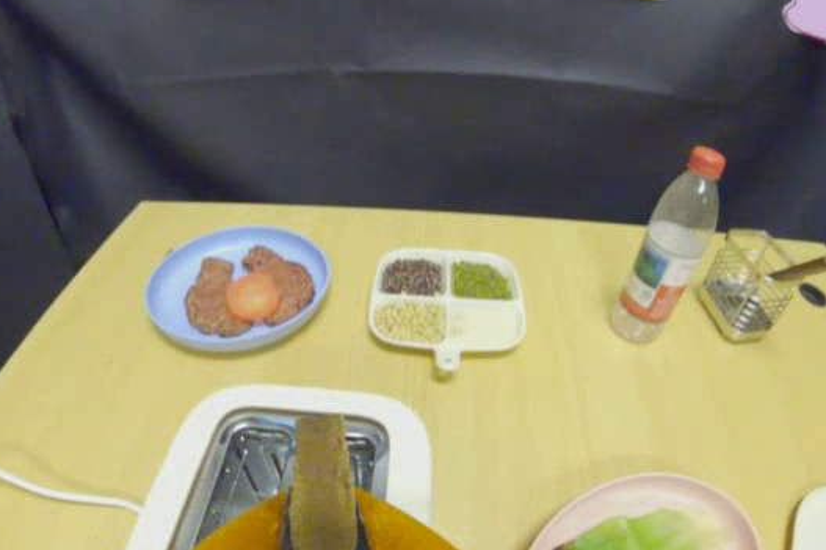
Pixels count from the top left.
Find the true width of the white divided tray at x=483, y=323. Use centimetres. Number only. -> 16.3
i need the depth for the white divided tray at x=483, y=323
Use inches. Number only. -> 19.6
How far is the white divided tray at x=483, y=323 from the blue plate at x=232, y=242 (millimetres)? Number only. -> 319
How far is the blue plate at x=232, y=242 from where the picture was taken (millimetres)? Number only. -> 615
